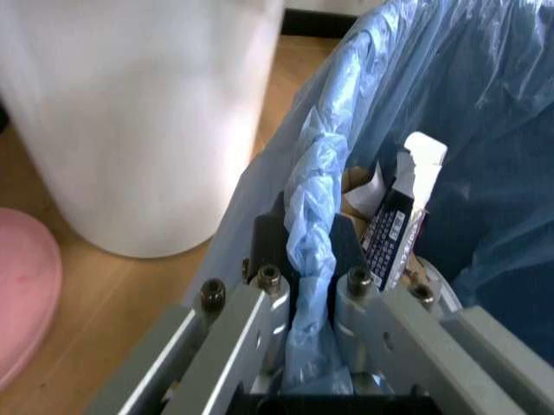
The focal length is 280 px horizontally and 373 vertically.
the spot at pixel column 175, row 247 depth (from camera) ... 18 in
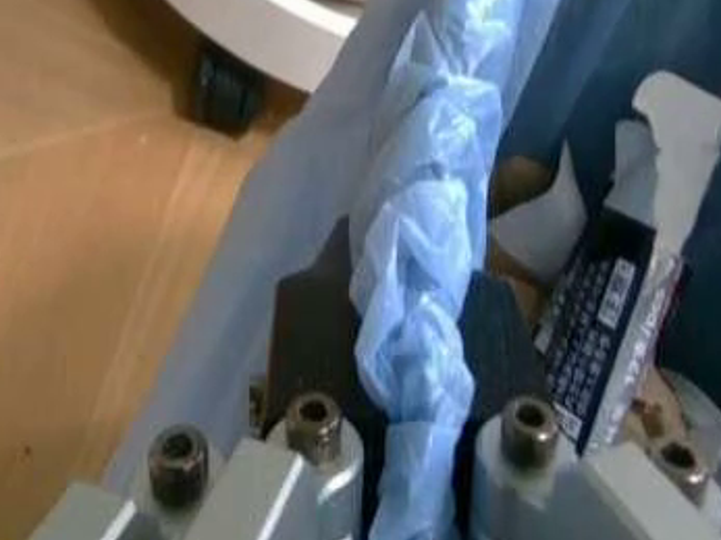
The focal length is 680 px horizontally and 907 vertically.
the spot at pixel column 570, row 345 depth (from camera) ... 8 in
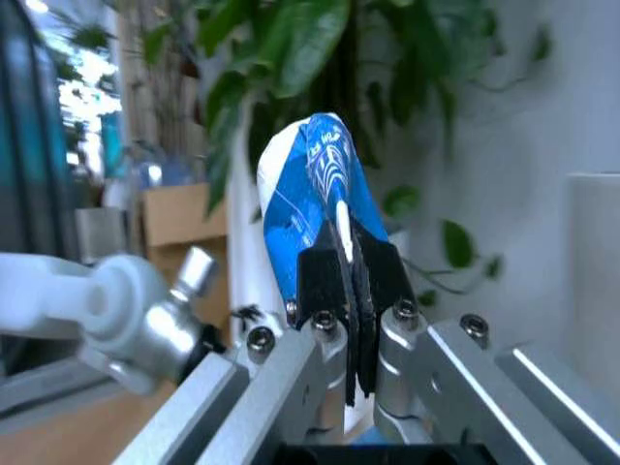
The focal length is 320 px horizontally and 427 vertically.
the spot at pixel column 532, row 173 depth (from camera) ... 32 in
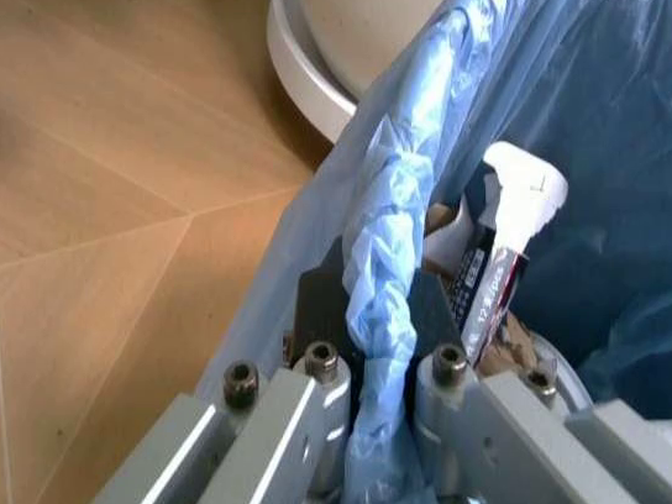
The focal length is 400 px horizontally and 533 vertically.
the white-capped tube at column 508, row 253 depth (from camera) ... 8 in
